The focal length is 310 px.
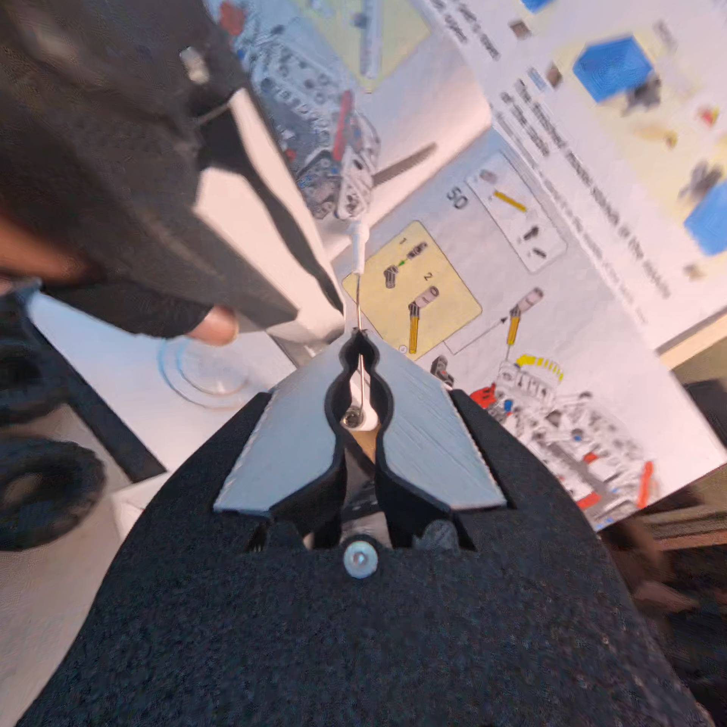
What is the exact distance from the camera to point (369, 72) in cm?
14.3

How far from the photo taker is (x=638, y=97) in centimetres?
13.5

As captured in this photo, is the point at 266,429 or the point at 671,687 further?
the point at 266,429

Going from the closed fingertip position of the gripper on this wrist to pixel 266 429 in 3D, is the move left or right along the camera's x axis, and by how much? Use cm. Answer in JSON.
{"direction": "left", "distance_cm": 2.6}

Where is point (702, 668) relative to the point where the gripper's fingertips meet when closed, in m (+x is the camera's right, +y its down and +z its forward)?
(0.297, 0.282, 0.114)

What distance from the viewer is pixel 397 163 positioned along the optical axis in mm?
146

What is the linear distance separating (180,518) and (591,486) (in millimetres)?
182

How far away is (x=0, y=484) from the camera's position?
0.155 m

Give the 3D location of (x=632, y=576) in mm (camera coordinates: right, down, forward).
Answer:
(1432, 1130, 1621)

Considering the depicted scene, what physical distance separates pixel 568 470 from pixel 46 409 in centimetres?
30.0

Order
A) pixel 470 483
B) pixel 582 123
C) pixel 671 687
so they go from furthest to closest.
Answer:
pixel 582 123
pixel 470 483
pixel 671 687

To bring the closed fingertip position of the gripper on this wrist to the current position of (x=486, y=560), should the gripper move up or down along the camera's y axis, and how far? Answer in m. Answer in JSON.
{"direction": "down", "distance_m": 0.048}

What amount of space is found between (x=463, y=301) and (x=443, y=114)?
0.284 ft

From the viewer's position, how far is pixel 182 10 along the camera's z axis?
66 mm

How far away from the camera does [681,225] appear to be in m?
0.139

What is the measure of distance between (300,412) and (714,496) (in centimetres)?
473.9

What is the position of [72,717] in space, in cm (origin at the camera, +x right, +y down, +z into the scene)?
(-3.5, 4.3, 3.7)

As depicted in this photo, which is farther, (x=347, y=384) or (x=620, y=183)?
(x=620, y=183)

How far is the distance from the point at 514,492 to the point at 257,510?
5.5 cm

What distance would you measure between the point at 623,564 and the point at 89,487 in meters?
2.261

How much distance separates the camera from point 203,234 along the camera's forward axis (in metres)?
0.063

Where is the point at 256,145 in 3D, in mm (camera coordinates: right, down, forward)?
(-34, -68, 96)

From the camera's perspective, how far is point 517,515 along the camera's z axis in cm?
6.3

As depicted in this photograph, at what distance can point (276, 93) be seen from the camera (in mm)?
147

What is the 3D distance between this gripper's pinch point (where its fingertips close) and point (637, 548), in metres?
2.121

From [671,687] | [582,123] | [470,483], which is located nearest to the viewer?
[671,687]

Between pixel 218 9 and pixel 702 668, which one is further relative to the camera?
pixel 702 668
